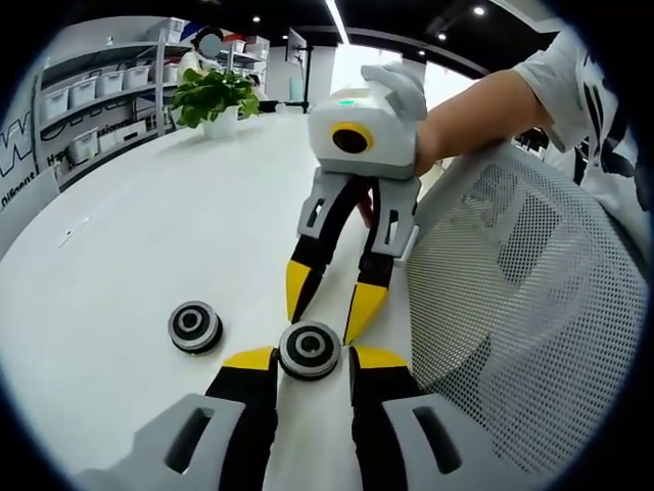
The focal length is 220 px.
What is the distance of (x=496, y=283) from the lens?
14.8cm

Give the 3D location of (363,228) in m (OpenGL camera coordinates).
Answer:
(0.052, 0.027, -0.283)

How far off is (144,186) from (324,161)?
1.452ft

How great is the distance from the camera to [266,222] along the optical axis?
26.9 centimetres

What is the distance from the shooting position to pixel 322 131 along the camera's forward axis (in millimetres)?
124

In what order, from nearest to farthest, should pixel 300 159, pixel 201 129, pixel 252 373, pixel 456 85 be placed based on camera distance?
pixel 252 373
pixel 300 159
pixel 201 129
pixel 456 85

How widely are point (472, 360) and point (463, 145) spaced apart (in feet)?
0.740

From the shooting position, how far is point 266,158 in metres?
0.483

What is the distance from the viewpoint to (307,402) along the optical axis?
4.68 inches

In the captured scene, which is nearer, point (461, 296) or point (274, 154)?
point (461, 296)

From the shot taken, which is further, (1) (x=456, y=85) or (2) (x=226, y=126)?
(1) (x=456, y=85)

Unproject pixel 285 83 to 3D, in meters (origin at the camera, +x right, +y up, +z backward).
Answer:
(-0.823, 3.573, -3.619)

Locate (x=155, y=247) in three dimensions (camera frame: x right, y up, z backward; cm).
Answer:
(-20.9, 0.3, -21.0)

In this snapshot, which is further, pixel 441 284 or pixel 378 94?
pixel 441 284

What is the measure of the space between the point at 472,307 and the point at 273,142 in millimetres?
666

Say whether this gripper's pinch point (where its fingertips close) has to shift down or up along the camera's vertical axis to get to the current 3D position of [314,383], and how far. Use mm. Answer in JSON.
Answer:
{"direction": "down", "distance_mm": 35}

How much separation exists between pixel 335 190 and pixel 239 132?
0.819m

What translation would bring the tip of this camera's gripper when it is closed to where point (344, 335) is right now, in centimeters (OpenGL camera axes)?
(1.2, -0.3, -3.2)

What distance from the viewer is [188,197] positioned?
0.308 meters

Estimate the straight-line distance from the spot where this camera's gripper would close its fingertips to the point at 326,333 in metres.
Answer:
0.028

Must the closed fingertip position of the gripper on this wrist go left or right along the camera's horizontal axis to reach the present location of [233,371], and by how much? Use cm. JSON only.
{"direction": "left", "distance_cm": 4.3}

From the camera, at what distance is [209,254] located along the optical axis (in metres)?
0.214

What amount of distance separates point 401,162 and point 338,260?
0.127 metres

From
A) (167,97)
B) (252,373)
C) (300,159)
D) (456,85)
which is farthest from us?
(456,85)

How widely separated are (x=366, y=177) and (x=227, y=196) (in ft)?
0.795

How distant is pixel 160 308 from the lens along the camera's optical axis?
153 millimetres

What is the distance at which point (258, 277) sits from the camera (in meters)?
0.198
